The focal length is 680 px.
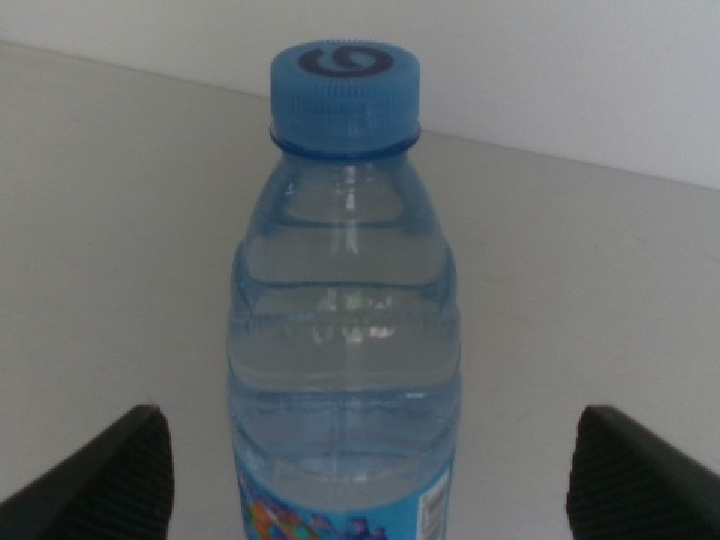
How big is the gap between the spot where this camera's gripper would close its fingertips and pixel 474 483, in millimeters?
151

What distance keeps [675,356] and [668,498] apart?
262mm

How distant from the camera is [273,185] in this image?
1.522 feet

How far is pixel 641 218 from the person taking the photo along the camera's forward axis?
1.459 ft

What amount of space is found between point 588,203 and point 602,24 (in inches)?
4.49

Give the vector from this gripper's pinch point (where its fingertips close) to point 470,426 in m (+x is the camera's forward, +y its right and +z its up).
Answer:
(0.163, 0.044, -0.032)

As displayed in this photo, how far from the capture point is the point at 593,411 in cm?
11.5

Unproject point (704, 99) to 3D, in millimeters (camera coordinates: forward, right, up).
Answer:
(445, 219, 108)

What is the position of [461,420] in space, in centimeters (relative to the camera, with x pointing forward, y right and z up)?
(28.4, 4.2, -6.3)

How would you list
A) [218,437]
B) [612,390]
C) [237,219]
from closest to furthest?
[218,437]
[612,390]
[237,219]

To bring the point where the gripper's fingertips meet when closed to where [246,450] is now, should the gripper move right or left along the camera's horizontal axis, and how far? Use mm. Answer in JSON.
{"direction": "left", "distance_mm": 32}

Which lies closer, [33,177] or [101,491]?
[101,491]

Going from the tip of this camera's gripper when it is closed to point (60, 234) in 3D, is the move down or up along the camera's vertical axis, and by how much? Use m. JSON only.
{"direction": "up", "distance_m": 0.054}

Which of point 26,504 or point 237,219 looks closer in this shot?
point 26,504

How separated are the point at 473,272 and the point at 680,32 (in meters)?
0.205

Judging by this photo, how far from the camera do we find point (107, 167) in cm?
48.0

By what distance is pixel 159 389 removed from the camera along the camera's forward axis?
0.291m

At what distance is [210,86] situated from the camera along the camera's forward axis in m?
0.601

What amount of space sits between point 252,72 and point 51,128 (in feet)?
0.556

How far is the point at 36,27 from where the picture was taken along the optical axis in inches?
25.45

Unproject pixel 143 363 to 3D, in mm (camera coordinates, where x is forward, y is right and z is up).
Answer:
(305, -99, -43)

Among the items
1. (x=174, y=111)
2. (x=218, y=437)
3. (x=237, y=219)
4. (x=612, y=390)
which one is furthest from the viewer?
(x=174, y=111)

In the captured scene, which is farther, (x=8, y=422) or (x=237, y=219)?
(x=237, y=219)

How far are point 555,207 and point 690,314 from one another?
0.122m

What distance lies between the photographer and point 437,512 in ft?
0.674

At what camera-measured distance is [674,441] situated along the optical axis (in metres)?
0.281

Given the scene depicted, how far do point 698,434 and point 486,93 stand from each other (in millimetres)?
294
